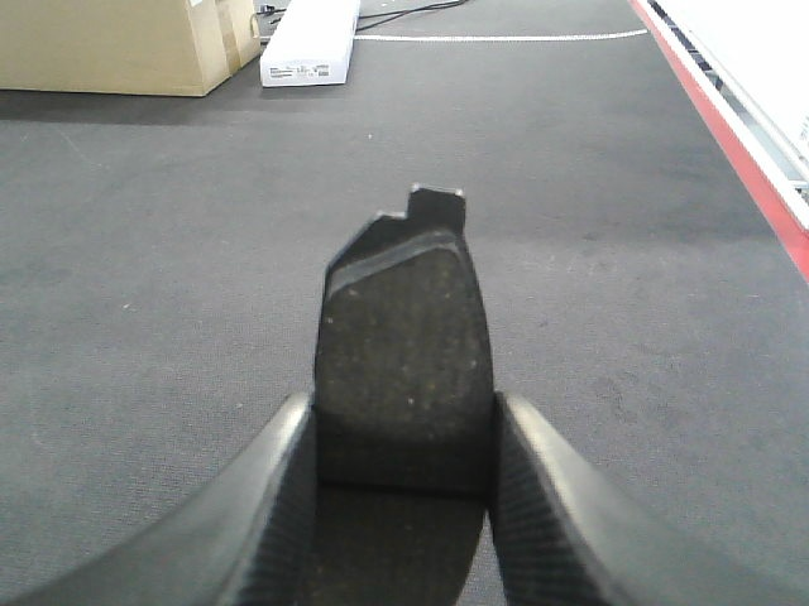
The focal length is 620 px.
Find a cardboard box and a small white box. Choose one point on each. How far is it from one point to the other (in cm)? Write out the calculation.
Cardboard box: at (139, 47), depth ≈ 99.1 cm
Small white box: at (307, 53), depth ≈ 104.5 cm
Difference across the image ≈ 25.6 cm
Depth difference = 104.5 - 99.1 = 5.4 cm
Distance = sqrt(difference across the image^2 + depth difference^2) = sqrt(25.6^2 + 5.4^2) = 26.2 cm
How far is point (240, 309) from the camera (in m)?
0.565
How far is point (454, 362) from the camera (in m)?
0.119
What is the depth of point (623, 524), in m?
0.075
